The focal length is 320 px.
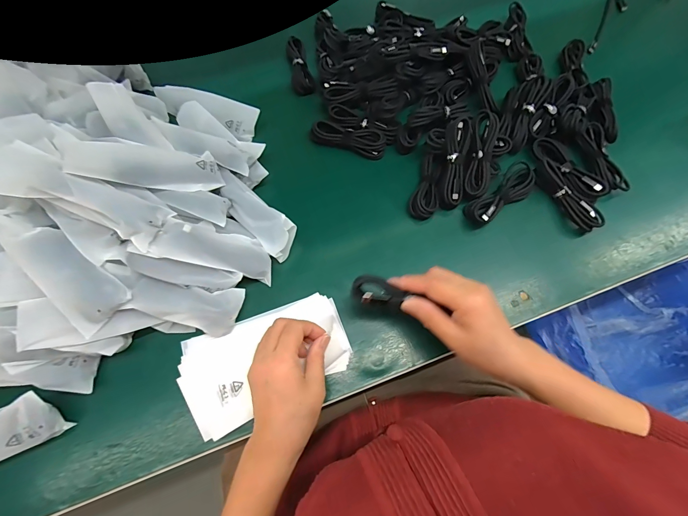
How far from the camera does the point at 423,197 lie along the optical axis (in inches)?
17.10

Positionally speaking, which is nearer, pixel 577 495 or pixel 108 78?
pixel 577 495

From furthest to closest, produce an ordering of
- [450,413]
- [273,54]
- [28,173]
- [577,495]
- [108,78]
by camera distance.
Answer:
[273,54] > [108,78] > [28,173] > [450,413] > [577,495]

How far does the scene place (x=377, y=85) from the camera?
469 millimetres

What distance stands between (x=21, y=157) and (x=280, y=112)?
322 millimetres

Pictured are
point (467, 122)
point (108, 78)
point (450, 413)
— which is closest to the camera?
point (450, 413)

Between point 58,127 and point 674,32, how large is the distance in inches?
37.80

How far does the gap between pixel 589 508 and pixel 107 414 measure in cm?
41.8

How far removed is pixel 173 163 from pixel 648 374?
1.542 m

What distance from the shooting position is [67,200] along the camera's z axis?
30.4cm

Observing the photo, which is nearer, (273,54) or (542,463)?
(542,463)

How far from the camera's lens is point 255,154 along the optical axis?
1.385ft

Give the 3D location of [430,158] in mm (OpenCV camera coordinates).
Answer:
(121, -139, 442)

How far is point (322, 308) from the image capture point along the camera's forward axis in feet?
1.214

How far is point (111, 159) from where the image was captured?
31.9 centimetres

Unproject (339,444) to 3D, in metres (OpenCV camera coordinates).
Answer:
(-0.004, 0.194, 0.330)

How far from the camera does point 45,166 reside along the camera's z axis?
311mm

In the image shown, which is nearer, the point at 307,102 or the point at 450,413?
the point at 450,413

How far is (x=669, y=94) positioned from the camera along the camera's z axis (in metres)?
0.524

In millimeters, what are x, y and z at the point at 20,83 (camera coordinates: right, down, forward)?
(-367, -198, 360)

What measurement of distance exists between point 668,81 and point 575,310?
59.5 centimetres

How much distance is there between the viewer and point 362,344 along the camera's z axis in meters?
0.367

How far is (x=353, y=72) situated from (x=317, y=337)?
40.1 cm
